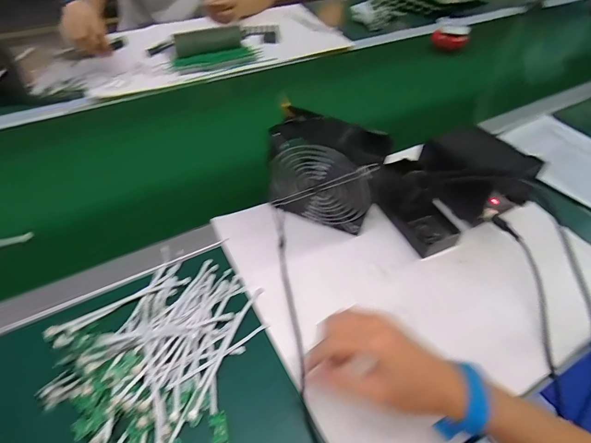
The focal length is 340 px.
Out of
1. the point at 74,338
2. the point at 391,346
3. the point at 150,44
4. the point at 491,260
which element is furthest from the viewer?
the point at 150,44

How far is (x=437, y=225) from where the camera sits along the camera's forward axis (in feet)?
1.680

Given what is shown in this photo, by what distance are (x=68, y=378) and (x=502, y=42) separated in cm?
162.6

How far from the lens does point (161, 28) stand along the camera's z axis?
2.927ft

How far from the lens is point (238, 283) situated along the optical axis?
446mm

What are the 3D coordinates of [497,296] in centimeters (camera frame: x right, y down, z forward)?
(26.7, 9.9, 45.3)

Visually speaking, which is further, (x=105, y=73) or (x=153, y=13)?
(x=153, y=13)

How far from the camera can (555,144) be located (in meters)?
0.699

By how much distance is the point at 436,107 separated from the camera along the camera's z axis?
1.644 meters

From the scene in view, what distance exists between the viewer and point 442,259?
495 mm

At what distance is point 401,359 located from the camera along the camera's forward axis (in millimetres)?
301

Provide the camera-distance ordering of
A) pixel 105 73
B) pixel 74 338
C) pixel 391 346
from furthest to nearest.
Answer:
pixel 105 73, pixel 74 338, pixel 391 346

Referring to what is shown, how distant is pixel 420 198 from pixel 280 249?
0.224 metres

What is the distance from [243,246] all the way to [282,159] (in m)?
0.133

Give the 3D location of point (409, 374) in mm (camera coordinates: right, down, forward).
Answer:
(98, 133, 296)

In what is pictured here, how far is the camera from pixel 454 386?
0.974 feet

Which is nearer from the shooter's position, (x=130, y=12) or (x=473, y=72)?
(x=130, y=12)

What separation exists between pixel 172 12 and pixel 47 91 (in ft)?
1.796

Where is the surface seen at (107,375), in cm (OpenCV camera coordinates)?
(-19.2, 15.8, 35.0)

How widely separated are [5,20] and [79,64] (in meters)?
1.830

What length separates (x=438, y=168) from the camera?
1.701 feet

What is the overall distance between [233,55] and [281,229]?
0.579 metres

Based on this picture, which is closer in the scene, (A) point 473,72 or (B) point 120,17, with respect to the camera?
(B) point 120,17
